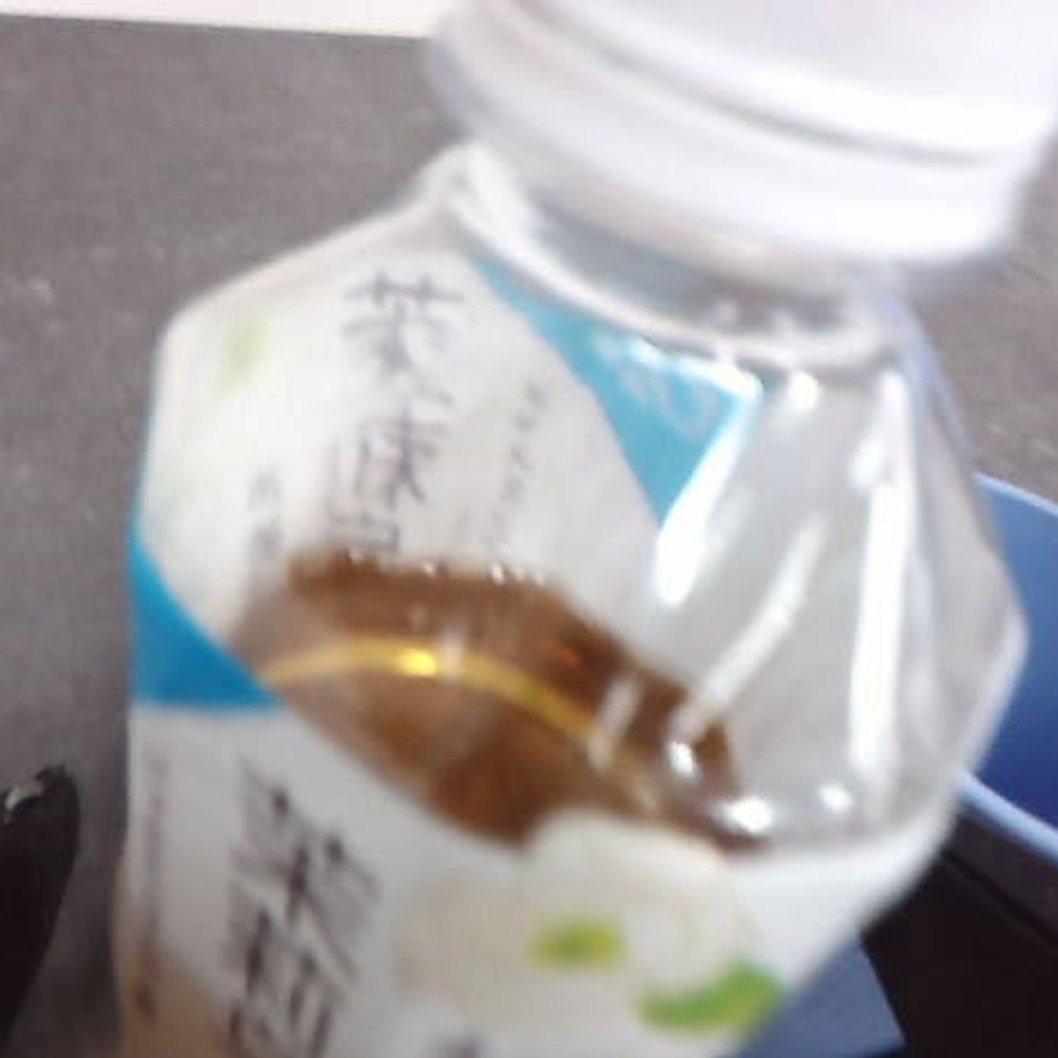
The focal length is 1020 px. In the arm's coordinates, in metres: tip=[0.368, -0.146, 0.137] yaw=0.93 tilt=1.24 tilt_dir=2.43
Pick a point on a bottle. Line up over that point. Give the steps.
Bottle: at (577, 620)
Going straight down, the gripper lands at: (464, 790)
Offset right in the image: about 0.018 m
Offset up in the image: about 0.036 m
Image right, in the arm's axes = (cos(yaw), sin(yaw)) = (cos(0.93), sin(0.93)) = (0.598, 0.802)
Image up, in the arm's axes = (-sin(yaw), cos(yaw)) = (-0.802, 0.598)
Move = offset right * image right + offset up * image up = 0.018 * (0.598, 0.802) + 0.036 * (-0.802, 0.598) = (-0.018, 0.036) m
Goal = tip + move = (0.368, -0.146) + (-0.018, 0.036) = (0.350, -0.110) m
Length of the move = sqrt((-0.018)^2 + 0.036^2) = 0.040 m
Lined up before moving (within 0.02 m)? 0.040 >= 0.02, so no
